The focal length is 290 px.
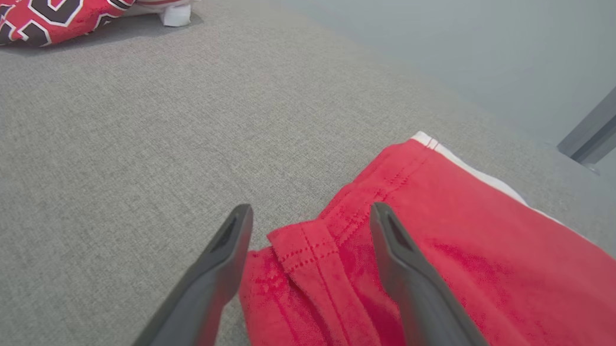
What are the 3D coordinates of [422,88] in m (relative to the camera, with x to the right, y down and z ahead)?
(0.119, -0.089, 0.310)

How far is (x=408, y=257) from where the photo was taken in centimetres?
7.8

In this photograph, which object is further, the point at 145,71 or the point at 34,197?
the point at 145,71

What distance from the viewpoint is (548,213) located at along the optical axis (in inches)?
7.89

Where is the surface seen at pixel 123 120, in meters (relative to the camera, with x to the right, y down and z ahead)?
(-0.127, -0.036, 0.201)

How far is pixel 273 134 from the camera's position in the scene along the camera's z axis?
0.21m

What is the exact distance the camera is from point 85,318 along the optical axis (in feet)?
0.41

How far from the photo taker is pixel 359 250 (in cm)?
12.2

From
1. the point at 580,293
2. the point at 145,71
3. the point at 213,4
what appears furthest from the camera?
the point at 213,4

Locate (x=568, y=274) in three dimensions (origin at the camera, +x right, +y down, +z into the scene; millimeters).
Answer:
(110, 43, 118)

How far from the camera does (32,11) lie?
236 mm

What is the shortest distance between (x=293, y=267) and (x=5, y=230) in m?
0.16

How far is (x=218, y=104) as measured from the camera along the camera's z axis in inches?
8.76

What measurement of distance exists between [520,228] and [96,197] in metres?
0.22

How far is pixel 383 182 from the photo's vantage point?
15.2cm

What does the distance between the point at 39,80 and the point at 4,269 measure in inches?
6.30

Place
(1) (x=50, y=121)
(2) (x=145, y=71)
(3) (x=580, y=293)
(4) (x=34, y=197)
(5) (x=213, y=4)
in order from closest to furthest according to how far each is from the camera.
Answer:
1. (3) (x=580, y=293)
2. (4) (x=34, y=197)
3. (1) (x=50, y=121)
4. (2) (x=145, y=71)
5. (5) (x=213, y=4)

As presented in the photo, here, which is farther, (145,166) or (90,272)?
(145,166)

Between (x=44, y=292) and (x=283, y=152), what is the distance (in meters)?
0.14

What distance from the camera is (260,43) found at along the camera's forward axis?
0.31 metres

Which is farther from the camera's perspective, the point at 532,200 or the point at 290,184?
the point at 532,200

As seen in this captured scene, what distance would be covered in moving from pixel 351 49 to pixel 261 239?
27.6 centimetres

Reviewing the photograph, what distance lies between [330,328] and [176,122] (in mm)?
170
